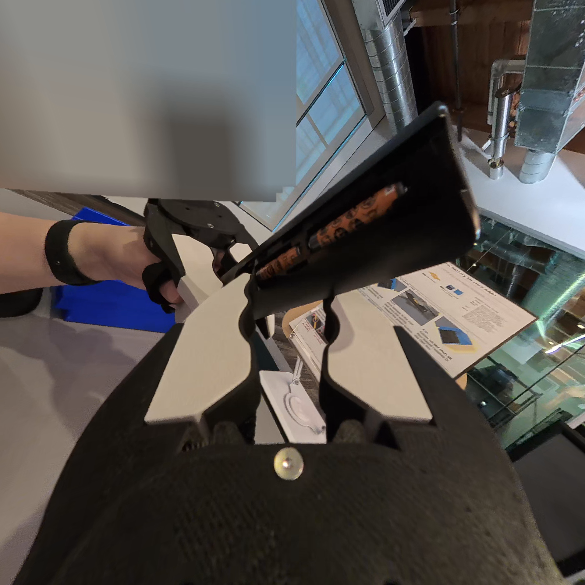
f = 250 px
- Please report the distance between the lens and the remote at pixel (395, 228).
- The depth at the remote at pixel (395, 228) is 79 millimeters.
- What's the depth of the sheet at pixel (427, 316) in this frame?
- From the viewpoint of this photo, the sheet at pixel (427, 316) is 502 millimeters away.
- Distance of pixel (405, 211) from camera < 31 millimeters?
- Nope.
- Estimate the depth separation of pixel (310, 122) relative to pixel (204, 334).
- The additional distance from the camera to pixel (310, 122), beyond pixel (204, 334), is 2976 millimeters.
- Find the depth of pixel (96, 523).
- The photo places pixel (96, 523) at a depth of 43 millimeters.
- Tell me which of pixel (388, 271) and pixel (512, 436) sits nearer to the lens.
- Depth-wise, of pixel (388, 271) and pixel (512, 436), the nearer is pixel (388, 271).
